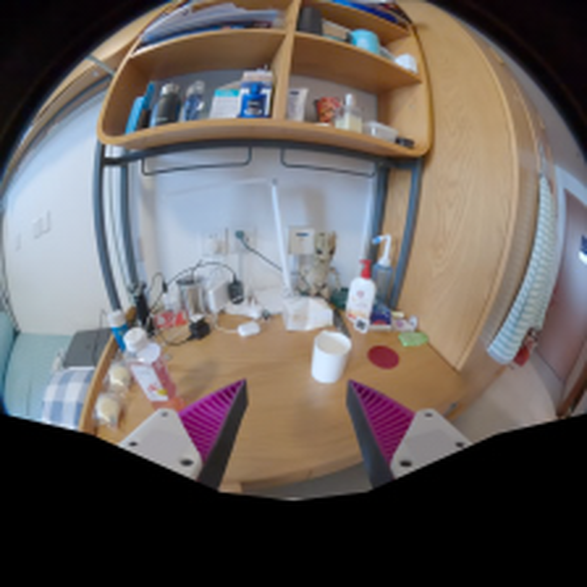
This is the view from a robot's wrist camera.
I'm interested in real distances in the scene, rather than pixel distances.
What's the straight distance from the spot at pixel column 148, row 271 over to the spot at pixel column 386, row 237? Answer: 0.772 metres.
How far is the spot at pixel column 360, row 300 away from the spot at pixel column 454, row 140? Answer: 0.543 metres.
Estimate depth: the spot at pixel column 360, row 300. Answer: 0.632 metres.
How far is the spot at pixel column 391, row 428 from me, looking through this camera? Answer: 0.087 metres.
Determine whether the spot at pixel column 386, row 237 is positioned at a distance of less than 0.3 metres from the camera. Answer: No.
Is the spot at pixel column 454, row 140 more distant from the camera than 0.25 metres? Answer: Yes.
